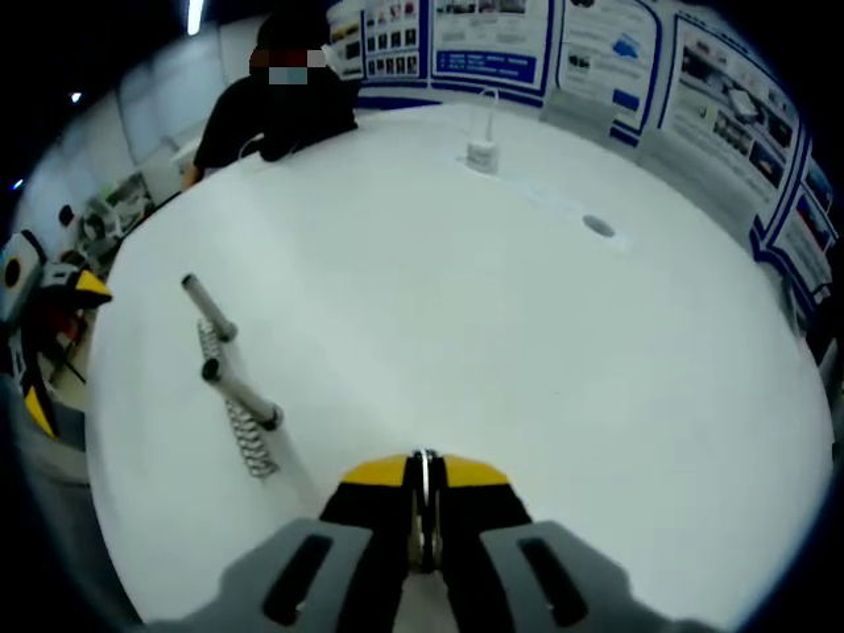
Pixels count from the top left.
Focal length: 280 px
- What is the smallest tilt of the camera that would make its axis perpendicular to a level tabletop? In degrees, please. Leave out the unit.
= 38
